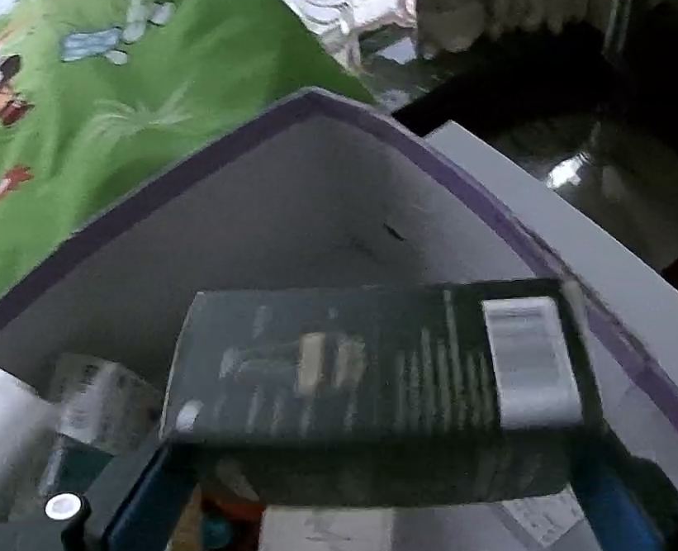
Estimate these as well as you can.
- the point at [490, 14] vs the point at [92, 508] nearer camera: The point at [92, 508]
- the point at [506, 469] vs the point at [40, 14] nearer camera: The point at [506, 469]
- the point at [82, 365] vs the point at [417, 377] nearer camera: The point at [417, 377]
